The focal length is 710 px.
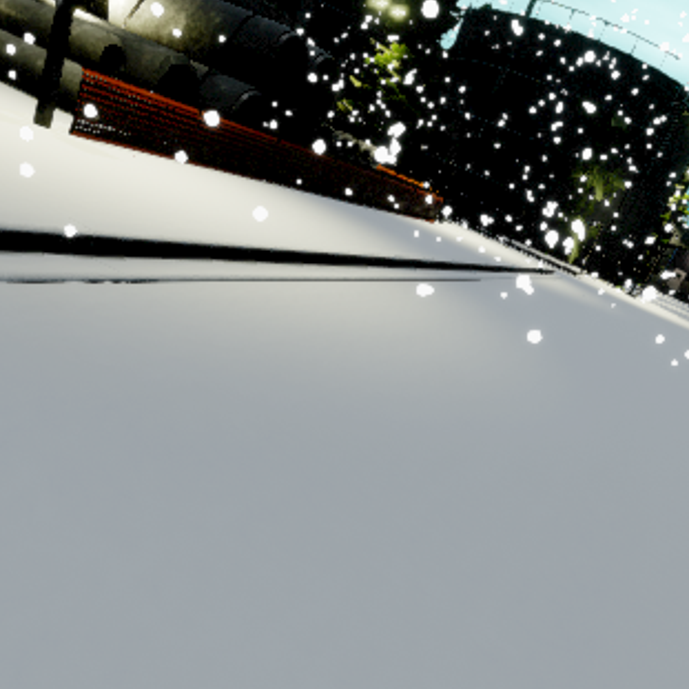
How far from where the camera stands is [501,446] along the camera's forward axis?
19.6ft

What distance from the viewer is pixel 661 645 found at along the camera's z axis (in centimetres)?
362

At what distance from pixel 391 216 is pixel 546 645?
20.6m

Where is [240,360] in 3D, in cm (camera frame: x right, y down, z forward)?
(-79, 15, 553)

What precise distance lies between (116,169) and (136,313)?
208 inches

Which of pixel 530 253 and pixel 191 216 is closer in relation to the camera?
pixel 191 216

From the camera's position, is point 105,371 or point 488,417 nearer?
point 105,371

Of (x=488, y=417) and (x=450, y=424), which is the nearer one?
(x=450, y=424)

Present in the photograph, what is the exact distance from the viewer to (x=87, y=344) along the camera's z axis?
468 cm

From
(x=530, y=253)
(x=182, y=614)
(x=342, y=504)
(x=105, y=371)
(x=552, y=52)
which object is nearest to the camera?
(x=182, y=614)

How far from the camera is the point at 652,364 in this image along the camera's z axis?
1594 cm

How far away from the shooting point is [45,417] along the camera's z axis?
3.60 metres

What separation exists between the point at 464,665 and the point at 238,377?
288cm

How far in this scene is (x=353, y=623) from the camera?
2.86 meters

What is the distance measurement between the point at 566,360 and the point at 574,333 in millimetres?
4207

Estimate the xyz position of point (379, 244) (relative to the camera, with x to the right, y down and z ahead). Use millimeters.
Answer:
(723, -1853, 14338)

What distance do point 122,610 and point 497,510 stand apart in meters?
2.79

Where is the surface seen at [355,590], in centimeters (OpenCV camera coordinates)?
(5, 113, 311)

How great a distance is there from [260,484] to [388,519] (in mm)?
756

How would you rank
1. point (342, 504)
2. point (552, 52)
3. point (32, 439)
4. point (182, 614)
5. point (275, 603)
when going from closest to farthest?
1. point (182, 614)
2. point (275, 603)
3. point (32, 439)
4. point (342, 504)
5. point (552, 52)

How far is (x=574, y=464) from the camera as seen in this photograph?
629 centimetres

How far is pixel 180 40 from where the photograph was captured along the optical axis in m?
21.4

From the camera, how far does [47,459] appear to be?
3.24 meters
